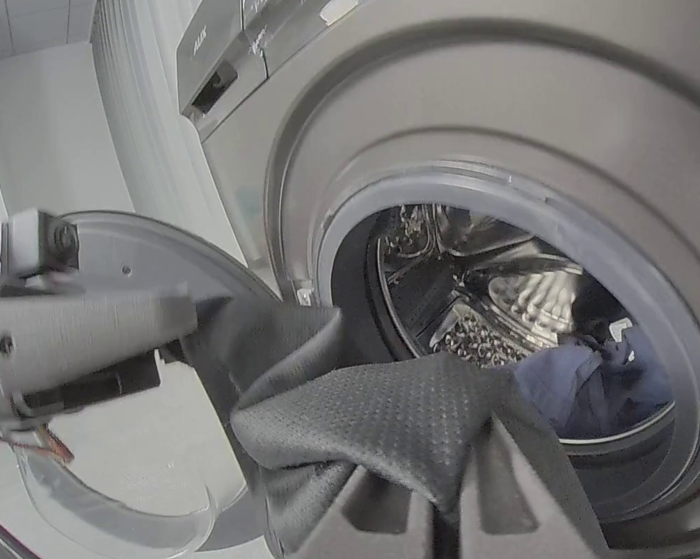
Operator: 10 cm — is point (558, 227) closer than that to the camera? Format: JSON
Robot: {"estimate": false}
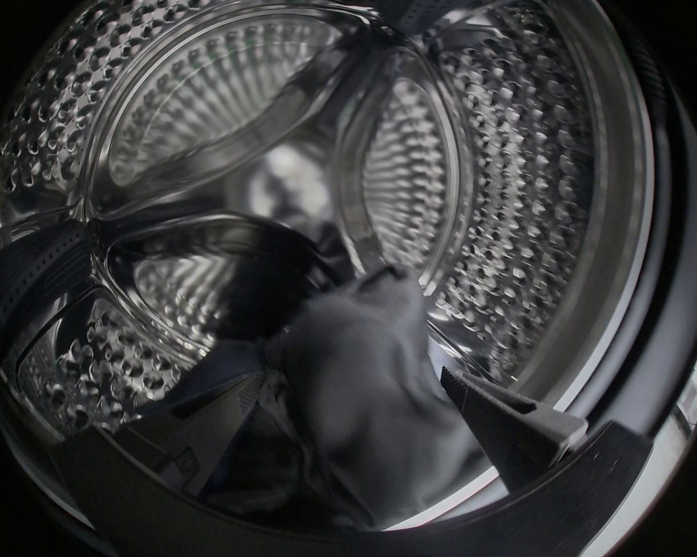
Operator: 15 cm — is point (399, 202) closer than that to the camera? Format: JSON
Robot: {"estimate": false}
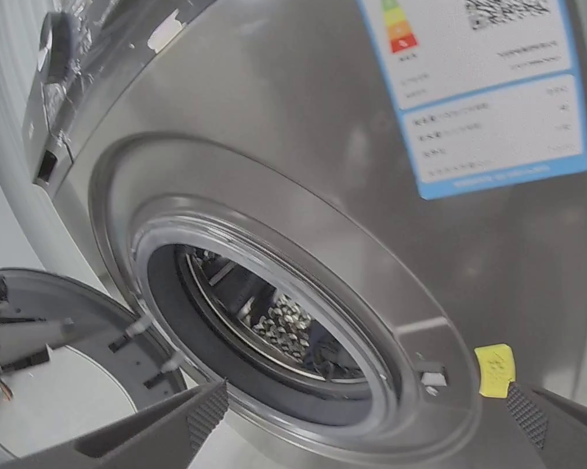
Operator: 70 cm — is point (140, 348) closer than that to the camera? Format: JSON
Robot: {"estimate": true}
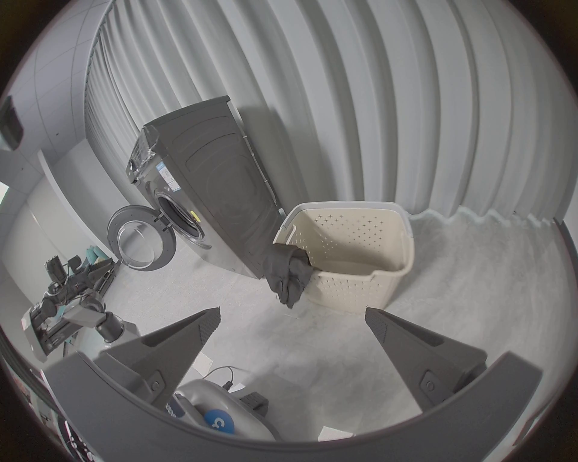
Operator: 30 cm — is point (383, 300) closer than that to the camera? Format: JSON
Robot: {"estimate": false}
